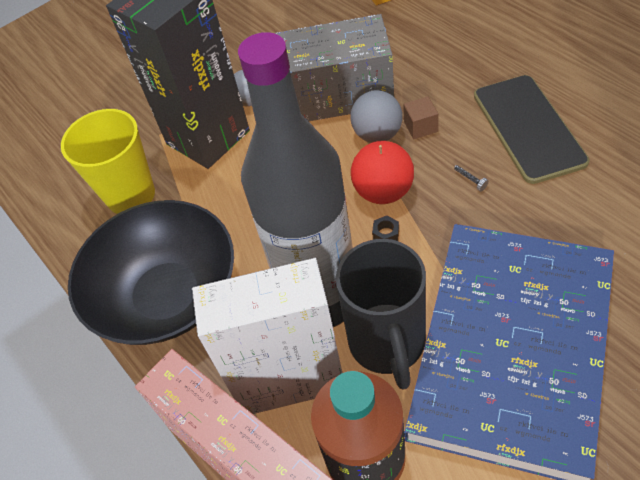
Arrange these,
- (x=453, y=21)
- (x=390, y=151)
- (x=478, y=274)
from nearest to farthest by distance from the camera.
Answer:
(x=478, y=274) < (x=390, y=151) < (x=453, y=21)

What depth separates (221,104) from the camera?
0.753 metres

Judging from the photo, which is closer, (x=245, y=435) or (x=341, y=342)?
(x=245, y=435)

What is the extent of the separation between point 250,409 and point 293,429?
0.041 meters

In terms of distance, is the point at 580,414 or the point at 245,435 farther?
the point at 580,414

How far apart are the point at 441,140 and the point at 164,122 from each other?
30.7cm

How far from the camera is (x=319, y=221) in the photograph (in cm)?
52.5

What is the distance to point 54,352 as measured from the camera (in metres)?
1.535

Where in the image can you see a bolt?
(477, 181)

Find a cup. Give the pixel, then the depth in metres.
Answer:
[102,144], 0.753 metres

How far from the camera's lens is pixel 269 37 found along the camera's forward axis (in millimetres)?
438

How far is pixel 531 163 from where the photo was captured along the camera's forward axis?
2.393 ft

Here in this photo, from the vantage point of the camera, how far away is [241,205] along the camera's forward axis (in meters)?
0.754

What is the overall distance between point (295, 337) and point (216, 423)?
85mm

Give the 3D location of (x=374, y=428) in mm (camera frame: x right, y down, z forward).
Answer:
(38, 130, 483)

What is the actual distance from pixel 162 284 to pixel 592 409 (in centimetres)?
41.2

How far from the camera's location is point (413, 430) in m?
0.567

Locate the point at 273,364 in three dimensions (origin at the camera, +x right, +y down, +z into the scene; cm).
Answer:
(-3.6, 9.7, 54.8)

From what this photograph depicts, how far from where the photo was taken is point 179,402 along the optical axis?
0.528m
